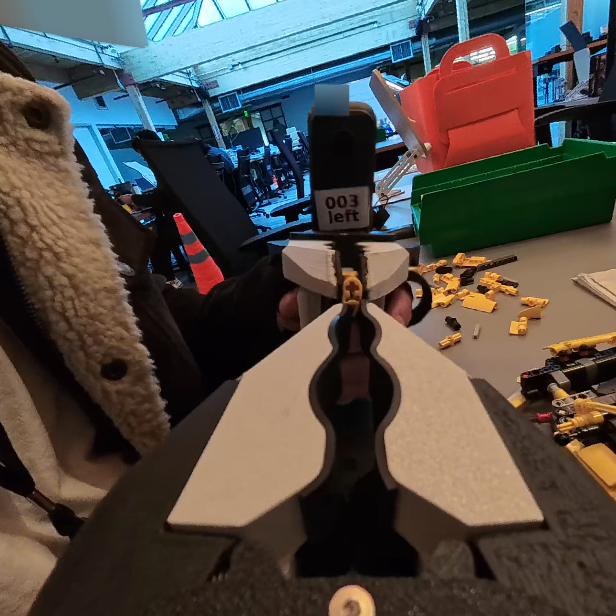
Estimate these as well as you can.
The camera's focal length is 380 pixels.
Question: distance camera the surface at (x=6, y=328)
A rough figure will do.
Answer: Roughly 23 cm from the viewpoint.

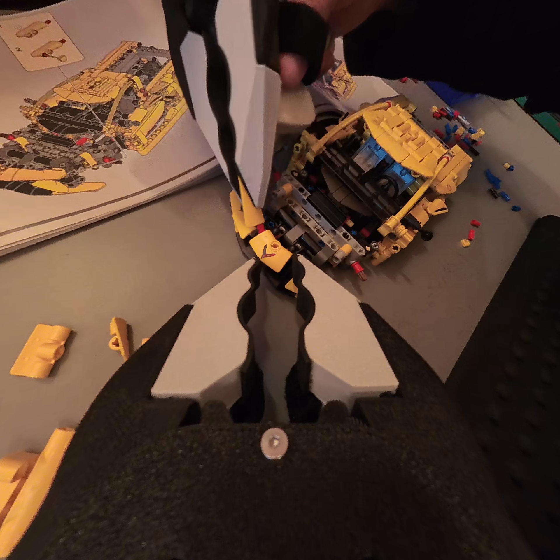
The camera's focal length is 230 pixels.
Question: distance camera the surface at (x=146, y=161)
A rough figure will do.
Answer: Roughly 17 cm from the viewpoint.

